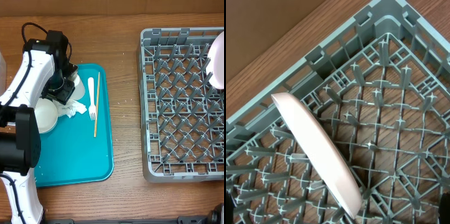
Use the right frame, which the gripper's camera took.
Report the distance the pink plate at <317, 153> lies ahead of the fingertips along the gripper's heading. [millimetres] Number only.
100
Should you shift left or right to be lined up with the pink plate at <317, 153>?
left
